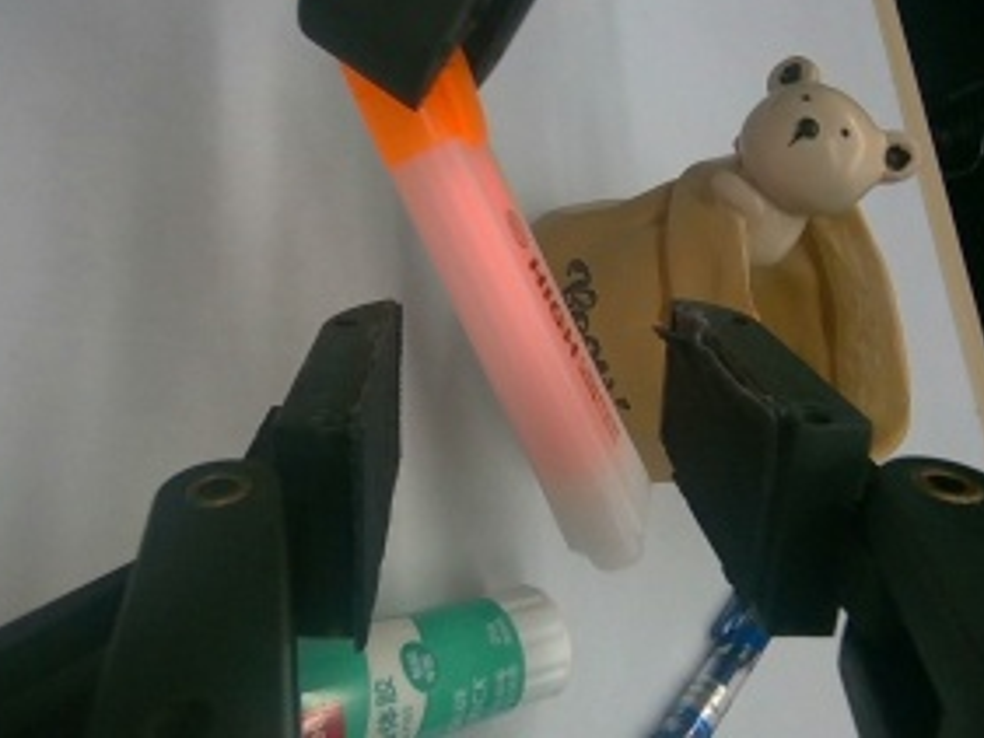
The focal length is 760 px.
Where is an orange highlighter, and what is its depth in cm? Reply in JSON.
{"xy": [432, 138], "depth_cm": 12.2}
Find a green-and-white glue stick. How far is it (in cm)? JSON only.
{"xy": [463, 659], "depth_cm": 15.1}
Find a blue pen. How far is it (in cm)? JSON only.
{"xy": [740, 641], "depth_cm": 22.7}
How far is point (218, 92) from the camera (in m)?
0.181
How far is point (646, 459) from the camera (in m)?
0.181
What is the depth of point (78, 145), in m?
0.158
